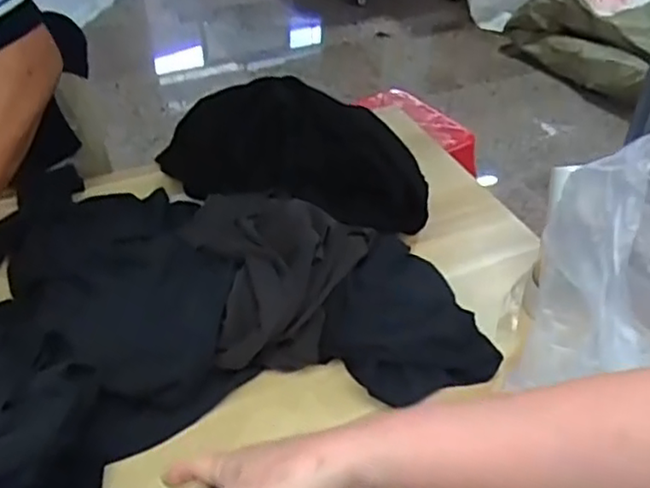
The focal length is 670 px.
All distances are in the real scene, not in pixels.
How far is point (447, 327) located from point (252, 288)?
0.21 meters

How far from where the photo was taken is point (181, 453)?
2.193 feet

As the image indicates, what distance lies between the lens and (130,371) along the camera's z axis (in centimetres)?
63.6

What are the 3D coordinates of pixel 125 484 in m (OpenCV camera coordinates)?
(-0.197, 0.237, 0.659)

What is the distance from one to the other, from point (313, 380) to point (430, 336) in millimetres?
133

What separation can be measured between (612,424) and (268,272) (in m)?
0.48

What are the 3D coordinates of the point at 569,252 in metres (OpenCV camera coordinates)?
(0.210, 0.007, 0.573)

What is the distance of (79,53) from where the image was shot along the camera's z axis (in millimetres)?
1007

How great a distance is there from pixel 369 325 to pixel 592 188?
0.27 m

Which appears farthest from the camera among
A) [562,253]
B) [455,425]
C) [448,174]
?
[448,174]

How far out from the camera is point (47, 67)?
2.363 feet

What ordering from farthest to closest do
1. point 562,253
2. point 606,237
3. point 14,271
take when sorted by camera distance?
1. point 14,271
2. point 562,253
3. point 606,237

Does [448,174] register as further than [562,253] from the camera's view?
Yes

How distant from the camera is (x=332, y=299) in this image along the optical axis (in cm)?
74.3

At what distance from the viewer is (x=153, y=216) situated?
0.86 metres

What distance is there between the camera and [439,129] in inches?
63.45

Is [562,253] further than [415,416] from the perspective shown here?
Yes

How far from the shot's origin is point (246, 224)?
805 mm

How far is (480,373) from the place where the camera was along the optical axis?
0.72 meters

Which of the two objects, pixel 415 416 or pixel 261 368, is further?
pixel 261 368

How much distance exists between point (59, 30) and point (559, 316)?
31.32 inches

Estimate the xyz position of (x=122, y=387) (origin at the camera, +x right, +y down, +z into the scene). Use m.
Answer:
(-0.190, 0.135, 0.627)

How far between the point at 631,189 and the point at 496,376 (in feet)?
1.02
